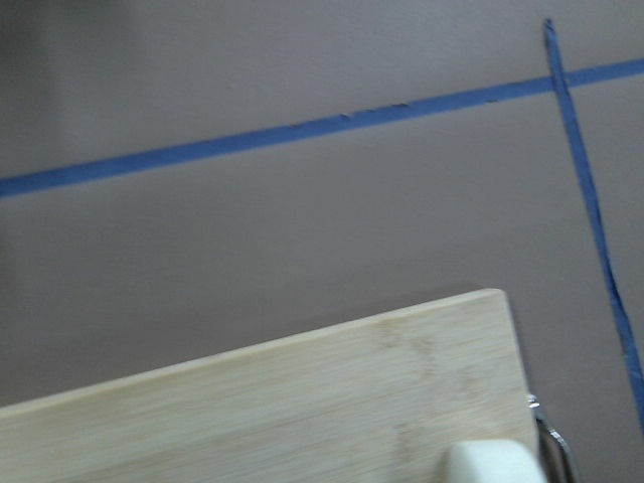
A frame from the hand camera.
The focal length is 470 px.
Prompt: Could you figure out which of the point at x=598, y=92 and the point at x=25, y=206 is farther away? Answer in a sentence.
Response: Between the point at x=598, y=92 and the point at x=25, y=206, the one lying at greater depth is the point at x=598, y=92.

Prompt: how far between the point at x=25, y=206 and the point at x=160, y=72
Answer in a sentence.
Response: A straight line from the point at x=25, y=206 to the point at x=160, y=72 would be 9.8 cm long.

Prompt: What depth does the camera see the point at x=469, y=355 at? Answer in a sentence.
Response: The point at x=469, y=355 has a depth from the camera of 24.2 cm.

